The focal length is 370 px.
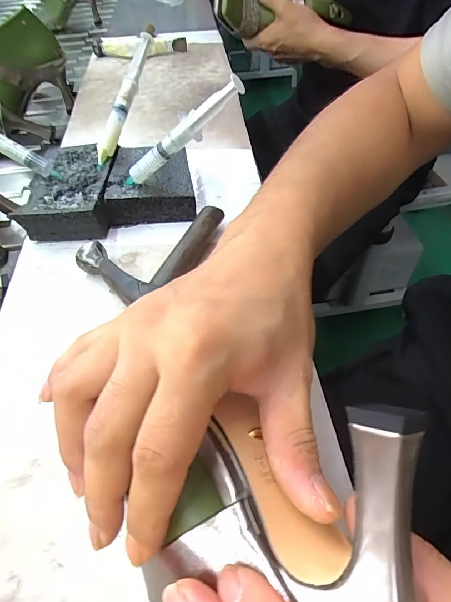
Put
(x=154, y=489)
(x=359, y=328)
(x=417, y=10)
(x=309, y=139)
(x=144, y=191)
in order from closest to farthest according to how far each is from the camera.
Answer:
1. (x=154, y=489)
2. (x=309, y=139)
3. (x=144, y=191)
4. (x=417, y=10)
5. (x=359, y=328)

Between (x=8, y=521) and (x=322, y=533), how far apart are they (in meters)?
0.18

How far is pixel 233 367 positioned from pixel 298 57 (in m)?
0.61

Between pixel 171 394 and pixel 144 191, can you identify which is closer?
pixel 171 394

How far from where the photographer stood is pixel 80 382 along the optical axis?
16.7 centimetres

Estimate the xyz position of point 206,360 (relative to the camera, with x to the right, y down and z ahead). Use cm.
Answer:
(-0.7, 2.3, 14.2)

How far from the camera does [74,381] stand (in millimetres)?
167

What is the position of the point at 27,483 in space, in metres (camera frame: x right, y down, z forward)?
(-0.123, 0.113, 0.229)

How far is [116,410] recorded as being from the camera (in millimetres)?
153

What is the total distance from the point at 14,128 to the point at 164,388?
611 millimetres

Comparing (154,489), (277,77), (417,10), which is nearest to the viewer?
(154,489)

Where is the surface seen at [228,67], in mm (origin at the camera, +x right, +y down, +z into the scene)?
(5, -407, 643)

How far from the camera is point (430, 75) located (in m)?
0.27

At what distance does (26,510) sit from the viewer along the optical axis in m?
0.22

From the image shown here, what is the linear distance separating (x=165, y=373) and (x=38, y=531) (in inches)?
5.86

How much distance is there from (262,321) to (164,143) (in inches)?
9.26

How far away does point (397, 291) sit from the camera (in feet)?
3.58

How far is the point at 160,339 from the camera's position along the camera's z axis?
0.15 m

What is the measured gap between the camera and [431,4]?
48.8 cm

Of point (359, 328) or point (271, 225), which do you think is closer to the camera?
point (271, 225)

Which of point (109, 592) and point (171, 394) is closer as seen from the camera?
point (171, 394)

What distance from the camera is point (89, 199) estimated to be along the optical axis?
1.163 feet
